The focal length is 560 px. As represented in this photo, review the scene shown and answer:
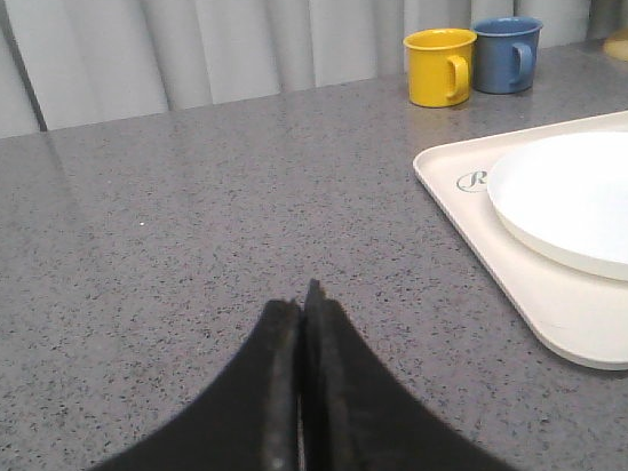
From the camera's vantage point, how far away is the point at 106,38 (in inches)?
25.52

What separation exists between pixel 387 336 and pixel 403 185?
0.185 metres

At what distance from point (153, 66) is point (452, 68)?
1.167 ft

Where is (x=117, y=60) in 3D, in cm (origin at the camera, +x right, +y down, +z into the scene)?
(-23.5, -21.0, 66.3)

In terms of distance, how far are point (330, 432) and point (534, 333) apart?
267 mm

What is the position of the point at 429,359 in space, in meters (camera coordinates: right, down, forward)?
(0.063, 0.068, 0.312)

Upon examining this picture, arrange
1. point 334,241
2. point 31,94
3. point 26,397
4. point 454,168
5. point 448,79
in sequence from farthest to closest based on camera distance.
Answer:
1. point 31,94
2. point 448,79
3. point 454,168
4. point 334,241
5. point 26,397

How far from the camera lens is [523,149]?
0.474 m

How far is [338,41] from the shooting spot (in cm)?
71.1

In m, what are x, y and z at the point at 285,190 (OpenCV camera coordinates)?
(-0.026, -0.040, 0.497)

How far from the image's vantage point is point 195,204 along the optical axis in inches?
19.50

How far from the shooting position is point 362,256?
399 mm

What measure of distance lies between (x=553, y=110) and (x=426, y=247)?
28.5 centimetres

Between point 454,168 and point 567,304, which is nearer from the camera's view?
point 567,304

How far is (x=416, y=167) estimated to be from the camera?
48.6 centimetres

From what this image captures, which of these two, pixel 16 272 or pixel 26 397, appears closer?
pixel 26 397

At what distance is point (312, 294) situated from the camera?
13.1 cm

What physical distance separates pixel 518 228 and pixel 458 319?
8.6 cm

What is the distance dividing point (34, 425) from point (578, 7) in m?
0.768

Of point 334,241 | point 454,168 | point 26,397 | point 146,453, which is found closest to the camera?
point 146,453

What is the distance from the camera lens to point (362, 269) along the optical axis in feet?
1.268

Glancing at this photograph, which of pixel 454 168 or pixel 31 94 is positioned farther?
pixel 31 94

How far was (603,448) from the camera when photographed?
258mm
